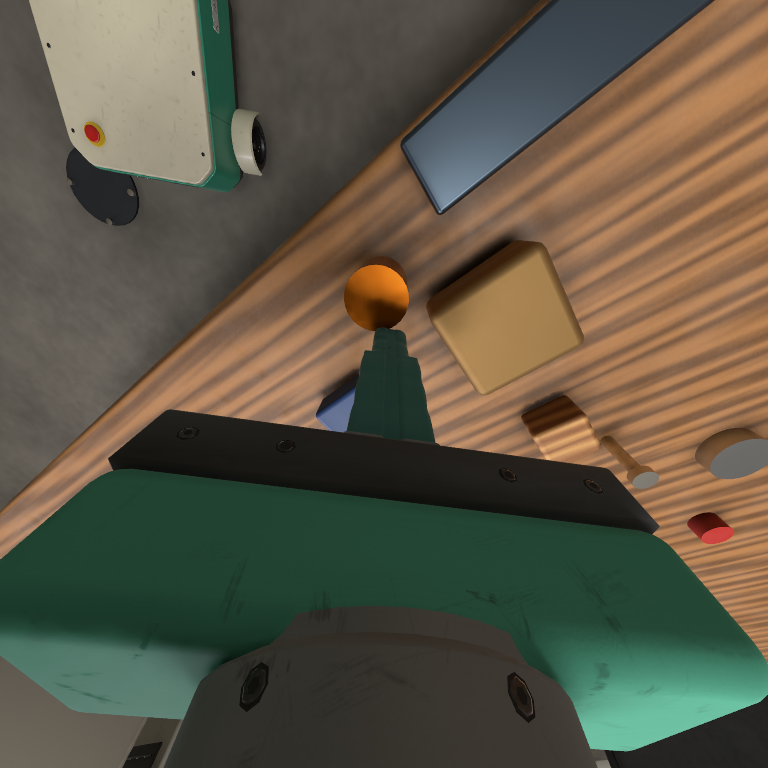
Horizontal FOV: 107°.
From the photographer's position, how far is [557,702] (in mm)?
37

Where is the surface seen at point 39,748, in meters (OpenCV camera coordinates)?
(-2.594, 2.745, 2.132)

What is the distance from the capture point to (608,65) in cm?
17.0

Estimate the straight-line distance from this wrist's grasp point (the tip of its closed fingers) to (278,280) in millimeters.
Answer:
124

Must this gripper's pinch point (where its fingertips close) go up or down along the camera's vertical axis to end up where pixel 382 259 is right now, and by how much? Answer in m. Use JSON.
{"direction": "up", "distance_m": 0.065}

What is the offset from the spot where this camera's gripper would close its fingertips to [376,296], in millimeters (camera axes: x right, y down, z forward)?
(-8, -30, -16)

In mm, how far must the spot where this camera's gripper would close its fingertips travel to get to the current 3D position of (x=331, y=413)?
104

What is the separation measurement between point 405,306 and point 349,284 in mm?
40

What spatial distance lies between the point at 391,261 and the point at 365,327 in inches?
2.35

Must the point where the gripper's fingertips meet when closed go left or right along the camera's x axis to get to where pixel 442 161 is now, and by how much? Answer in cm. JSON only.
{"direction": "right", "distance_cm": 3.7}

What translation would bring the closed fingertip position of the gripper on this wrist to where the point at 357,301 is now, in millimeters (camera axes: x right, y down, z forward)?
(-21, -27, -14)

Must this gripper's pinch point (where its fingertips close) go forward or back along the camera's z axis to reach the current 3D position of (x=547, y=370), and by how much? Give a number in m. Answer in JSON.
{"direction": "forward", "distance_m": 0.072}

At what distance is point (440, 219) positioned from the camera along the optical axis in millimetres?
223

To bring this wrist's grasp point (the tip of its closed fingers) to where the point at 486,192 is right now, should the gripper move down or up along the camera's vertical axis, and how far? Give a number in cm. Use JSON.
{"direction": "up", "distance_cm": 11.5}

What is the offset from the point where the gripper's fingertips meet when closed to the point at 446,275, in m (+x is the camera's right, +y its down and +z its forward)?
(0.050, -0.064, 0.036)

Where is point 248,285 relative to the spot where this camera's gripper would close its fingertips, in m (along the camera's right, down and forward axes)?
(-0.126, -0.060, 0.050)

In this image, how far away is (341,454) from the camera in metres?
0.072

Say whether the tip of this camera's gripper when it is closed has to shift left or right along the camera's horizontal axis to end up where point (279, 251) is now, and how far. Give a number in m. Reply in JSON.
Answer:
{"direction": "left", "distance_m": 0.093}

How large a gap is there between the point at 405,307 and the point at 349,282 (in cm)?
4.1

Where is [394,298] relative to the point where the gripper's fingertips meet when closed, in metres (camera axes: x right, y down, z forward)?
(0.004, -0.029, -0.016)
